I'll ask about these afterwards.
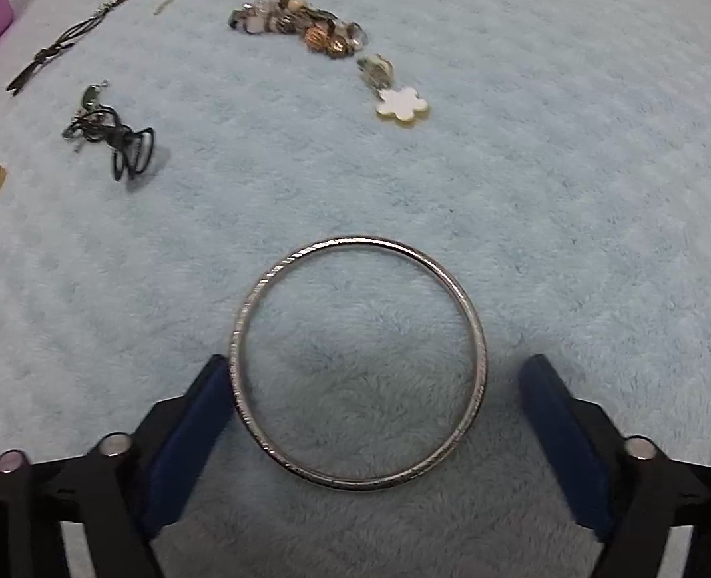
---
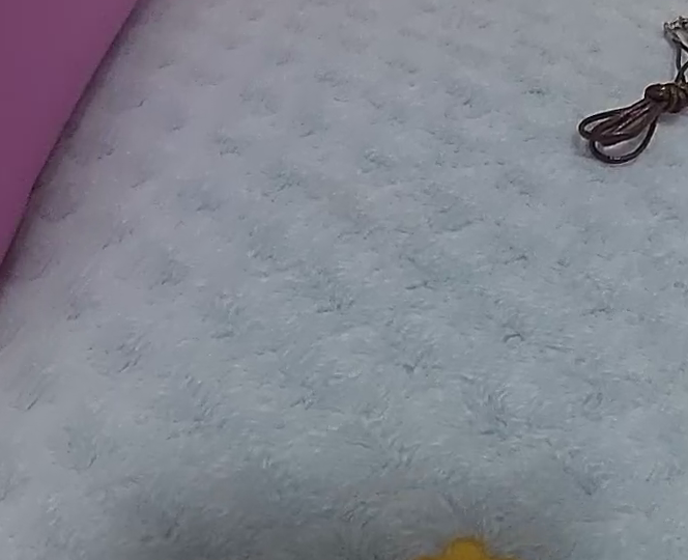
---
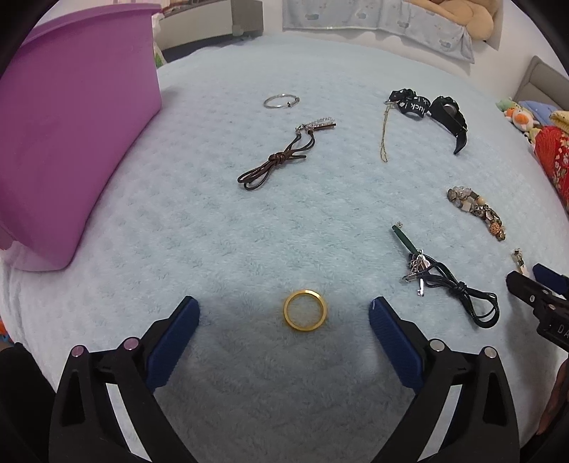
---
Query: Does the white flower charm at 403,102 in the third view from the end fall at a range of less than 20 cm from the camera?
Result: yep
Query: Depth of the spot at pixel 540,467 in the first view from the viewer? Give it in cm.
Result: About 9.6 cm from the camera.
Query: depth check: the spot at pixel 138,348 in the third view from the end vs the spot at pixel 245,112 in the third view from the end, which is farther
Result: The spot at pixel 245,112 in the third view from the end is further.
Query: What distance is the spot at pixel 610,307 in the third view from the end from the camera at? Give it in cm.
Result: The spot at pixel 610,307 in the third view from the end sits about 11.1 cm away.
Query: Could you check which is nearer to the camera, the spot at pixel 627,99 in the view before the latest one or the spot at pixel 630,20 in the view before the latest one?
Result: The spot at pixel 627,99 in the view before the latest one is in front.
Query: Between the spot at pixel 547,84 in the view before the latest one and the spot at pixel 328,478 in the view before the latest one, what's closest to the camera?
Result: The spot at pixel 328,478 in the view before the latest one is closer.
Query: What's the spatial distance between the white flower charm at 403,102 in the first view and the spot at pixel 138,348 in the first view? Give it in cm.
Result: I get 12.9 cm.
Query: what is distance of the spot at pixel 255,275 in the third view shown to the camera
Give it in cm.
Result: Depth: 11.6 cm.
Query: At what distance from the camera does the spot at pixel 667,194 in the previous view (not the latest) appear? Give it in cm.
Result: 15.4 cm.
